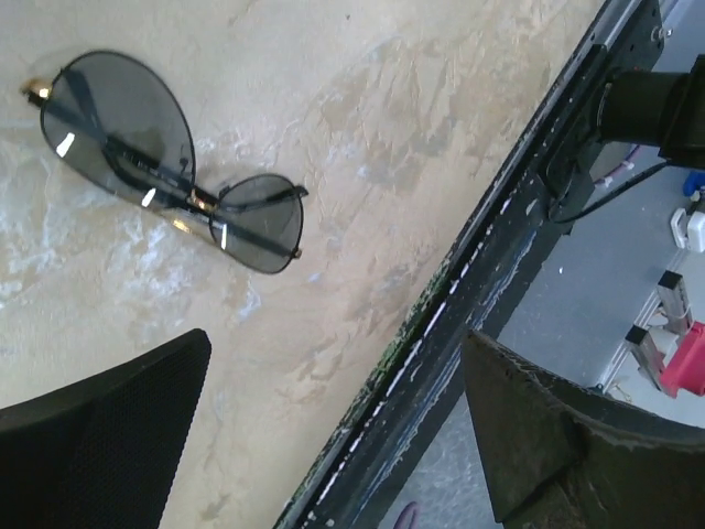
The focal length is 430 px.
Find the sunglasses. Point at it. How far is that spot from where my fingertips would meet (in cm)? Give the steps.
Where the fingertips would meet: at (334, 340), depth ≈ 14.8 cm
Sunglasses: at (165, 165), depth ≈ 20.5 cm
Forward = object depth - fingertip depth = 20.5 - 14.8 = 5.7 cm
Right of the fingertips ≈ -8.5 cm
Down from the fingertips ≈ -7.4 cm
Straight-line distance = √(forward² + right² + down²) = √(5.7² + (-8.5)² + (-7.4)²) = 12.6 cm
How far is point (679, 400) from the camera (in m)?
0.935
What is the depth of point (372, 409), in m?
0.379
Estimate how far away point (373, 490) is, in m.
0.418
